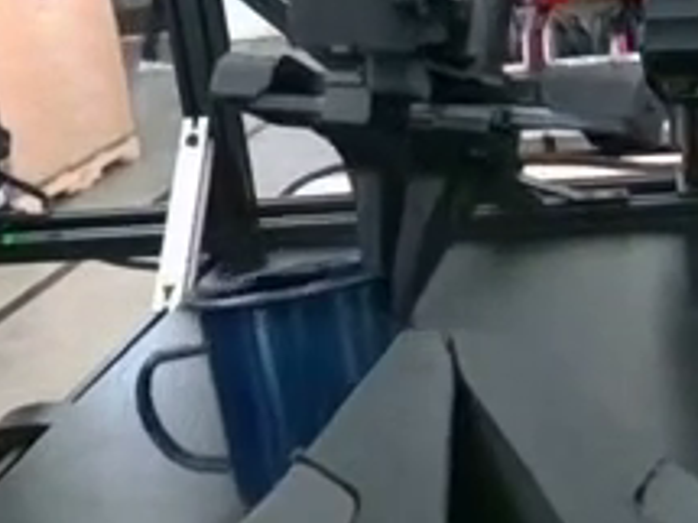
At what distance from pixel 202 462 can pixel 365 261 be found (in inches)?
5.62

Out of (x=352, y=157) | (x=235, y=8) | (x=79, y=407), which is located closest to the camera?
(x=352, y=157)

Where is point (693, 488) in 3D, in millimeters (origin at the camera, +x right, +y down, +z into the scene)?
(23, 15, 70)

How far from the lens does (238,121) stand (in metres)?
0.77

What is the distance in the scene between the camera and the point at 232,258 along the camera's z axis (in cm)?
77.2

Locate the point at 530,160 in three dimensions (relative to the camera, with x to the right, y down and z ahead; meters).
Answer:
(0.137, -0.077, 0.792)

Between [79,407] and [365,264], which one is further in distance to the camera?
[79,407]

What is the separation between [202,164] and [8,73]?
114.99 inches

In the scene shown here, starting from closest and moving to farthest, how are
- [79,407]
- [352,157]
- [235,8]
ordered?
[352,157]
[79,407]
[235,8]

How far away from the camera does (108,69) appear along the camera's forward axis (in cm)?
370.7

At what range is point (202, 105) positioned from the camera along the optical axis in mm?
745

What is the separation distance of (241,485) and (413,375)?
35.1cm

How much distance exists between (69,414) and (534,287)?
27.9 cm

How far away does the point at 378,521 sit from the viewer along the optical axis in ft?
0.22

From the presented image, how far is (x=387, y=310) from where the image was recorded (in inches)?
16.52

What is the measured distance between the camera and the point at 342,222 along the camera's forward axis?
2.529 feet

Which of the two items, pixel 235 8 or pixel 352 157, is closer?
pixel 352 157

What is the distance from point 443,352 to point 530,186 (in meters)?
0.65

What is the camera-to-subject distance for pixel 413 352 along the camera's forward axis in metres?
0.10

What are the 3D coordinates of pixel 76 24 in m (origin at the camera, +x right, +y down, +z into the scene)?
(-0.955, -0.830, 3.597)

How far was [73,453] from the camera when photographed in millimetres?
525

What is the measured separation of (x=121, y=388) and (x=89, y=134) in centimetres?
321.5
